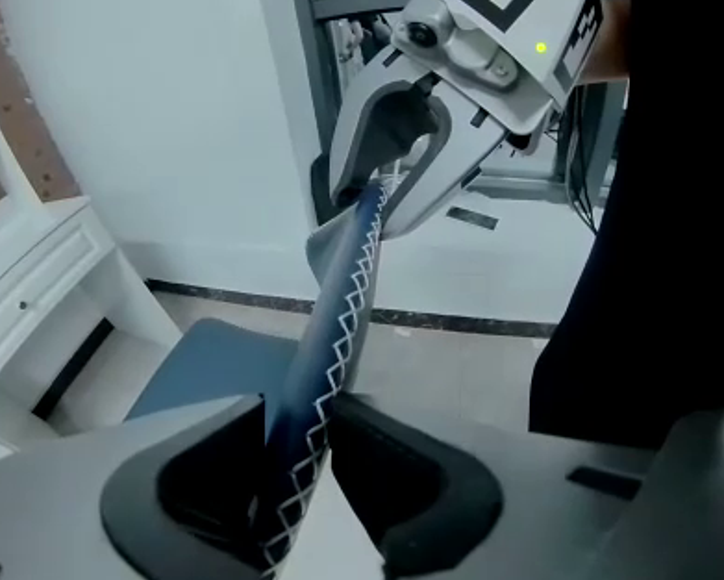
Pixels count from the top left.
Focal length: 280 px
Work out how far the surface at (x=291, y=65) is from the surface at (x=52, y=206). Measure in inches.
32.0 in.
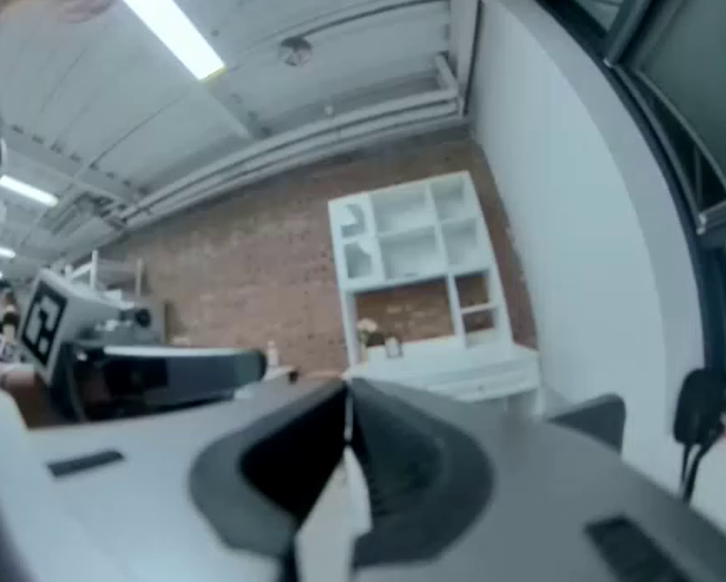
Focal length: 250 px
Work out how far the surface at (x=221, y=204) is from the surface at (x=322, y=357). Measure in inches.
75.0 in.
